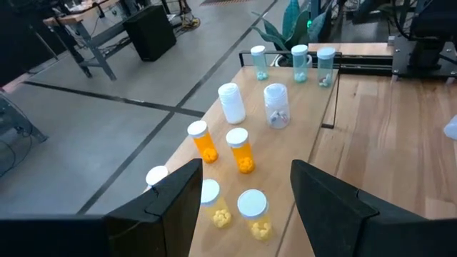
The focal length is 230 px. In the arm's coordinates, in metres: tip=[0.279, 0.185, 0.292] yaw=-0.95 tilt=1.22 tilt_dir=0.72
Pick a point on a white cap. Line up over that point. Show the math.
White cap: pixel (253, 203)
Where the gripper would land: below the picture
Gap right in the picture ≈ -0.014 m
Gap up in the picture ≈ 0.042 m
Picture right, in the arm's axes = (cos(yaw), sin(yaw)) = (cos(-0.95), sin(-0.95)) = (0.582, -0.813)
Picture up, in the arm's axes = (-sin(yaw), cos(yaw)) = (0.813, 0.582)
Move = gap right × picture right + gap up × picture up = -0.014 × (0.582, -0.813) + 0.042 × (0.813, 0.582) = (0.026, 0.036) m
New position = tip + move = (0.279, 0.185) + (0.026, 0.036) = (0.305, 0.221) m
Distance to move = √(0.026² + 0.036²) = 0.044 m
Lined up to begin with (within 0.02 m)? 0.044 ≥ 0.02, so no
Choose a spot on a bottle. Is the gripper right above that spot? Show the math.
Bottle: pixel (230, 98)
Where the gripper would land: below the picture
Gap right in the picture ≈ -0.037 m
Gap up in the picture ≈ 0.230 m
Picture right, in the arm's axes = (cos(yaw), sin(yaw)) = (cos(-0.95), sin(-0.95)) = (0.582, -0.813)
Picture up, in the arm's axes = (-sin(yaw), cos(yaw)) = (0.813, 0.582)
Move = gap right × picture right + gap up × picture up = -0.037 × (0.582, -0.813) + 0.230 × (0.813, 0.582) = (0.165, 0.164) m
New position = tip + move = (0.279, 0.185) + (0.165, 0.164) = (0.444, 0.349) m
Distance to move = √(0.165² + 0.164²) = 0.233 m
Lined up (within 0.02 m)? 0.233 ≥ 0.02, so no
